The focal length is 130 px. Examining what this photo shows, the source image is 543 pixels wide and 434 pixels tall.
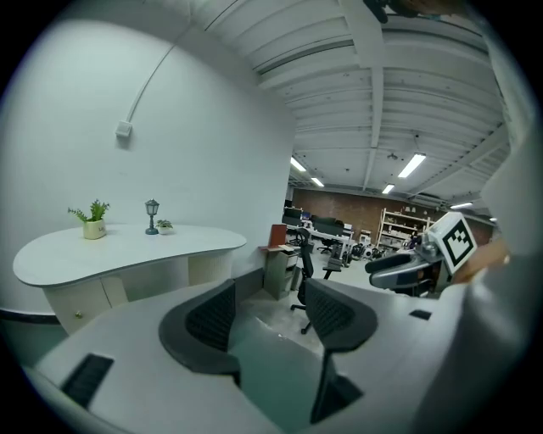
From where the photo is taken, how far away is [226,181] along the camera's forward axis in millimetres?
1201

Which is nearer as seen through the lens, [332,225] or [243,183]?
[243,183]

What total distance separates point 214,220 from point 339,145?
121.86 inches

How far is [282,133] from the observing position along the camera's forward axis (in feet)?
5.887

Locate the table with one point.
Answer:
(118, 247)

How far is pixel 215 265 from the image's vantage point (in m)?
0.712

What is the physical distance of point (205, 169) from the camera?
3.301ft

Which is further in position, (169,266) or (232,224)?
(232,224)

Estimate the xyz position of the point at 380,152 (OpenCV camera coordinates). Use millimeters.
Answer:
(2486, -1502, 2239)

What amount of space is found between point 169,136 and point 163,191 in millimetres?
421

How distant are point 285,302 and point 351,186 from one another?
562.2cm

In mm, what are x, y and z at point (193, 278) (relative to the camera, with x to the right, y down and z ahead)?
(-513, 397, 704)

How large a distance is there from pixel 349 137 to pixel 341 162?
4.248 ft

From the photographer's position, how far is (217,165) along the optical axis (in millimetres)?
1089

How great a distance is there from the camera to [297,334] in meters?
1.131

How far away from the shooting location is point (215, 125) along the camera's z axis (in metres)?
0.959

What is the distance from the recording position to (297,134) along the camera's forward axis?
8.463 ft

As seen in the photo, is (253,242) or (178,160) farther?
(253,242)
